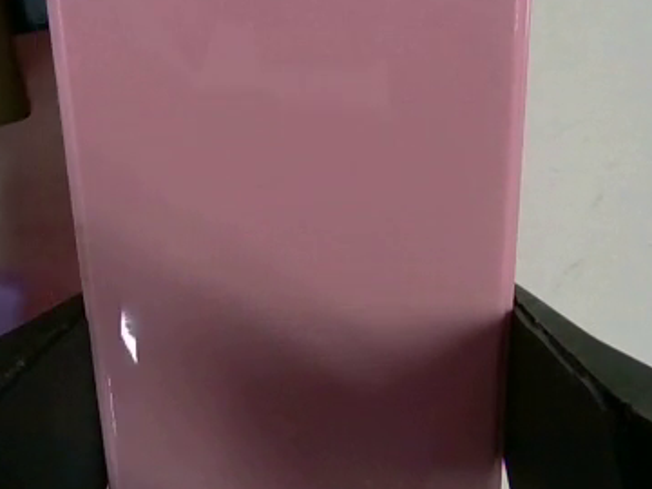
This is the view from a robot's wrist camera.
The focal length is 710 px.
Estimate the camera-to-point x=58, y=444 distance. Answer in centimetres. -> I'd say 10.9cm.
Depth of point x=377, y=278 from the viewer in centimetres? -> 11.5cm, roughly.
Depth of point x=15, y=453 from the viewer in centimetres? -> I'd say 9.5cm.
